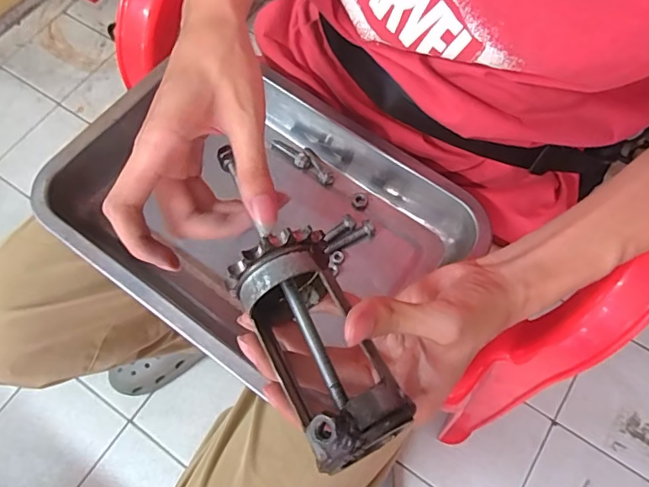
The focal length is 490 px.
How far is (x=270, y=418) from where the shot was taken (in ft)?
1.180

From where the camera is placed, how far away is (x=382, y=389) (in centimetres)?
20.7

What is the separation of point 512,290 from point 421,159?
166mm

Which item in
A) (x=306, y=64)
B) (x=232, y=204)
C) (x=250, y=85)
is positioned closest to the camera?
(x=250, y=85)

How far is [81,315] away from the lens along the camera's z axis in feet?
1.350

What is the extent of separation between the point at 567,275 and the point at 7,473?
1.001 metres

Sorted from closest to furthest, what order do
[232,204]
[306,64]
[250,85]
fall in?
1. [250,85]
2. [232,204]
3. [306,64]

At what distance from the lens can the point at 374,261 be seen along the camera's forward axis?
1.319ft

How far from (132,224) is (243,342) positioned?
8.7cm

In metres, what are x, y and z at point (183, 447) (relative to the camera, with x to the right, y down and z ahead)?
(-0.246, 0.360, 0.879)

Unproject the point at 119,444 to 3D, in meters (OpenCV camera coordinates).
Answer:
(-0.360, 0.355, 0.887)

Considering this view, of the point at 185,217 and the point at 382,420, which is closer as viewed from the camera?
the point at 382,420

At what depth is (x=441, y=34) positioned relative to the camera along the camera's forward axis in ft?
1.016

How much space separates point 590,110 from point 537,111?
0.167ft

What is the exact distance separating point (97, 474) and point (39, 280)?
0.627m

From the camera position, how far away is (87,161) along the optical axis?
40.8 cm

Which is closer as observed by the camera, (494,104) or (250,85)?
(250,85)

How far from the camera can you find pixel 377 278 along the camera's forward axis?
395mm

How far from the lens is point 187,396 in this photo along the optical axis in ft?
2.954

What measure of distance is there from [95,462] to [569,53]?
0.953 metres

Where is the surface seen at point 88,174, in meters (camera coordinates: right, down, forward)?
(-0.193, -0.057, 0.411)

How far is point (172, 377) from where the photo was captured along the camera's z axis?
89.5 centimetres

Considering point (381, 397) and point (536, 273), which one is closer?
point (381, 397)
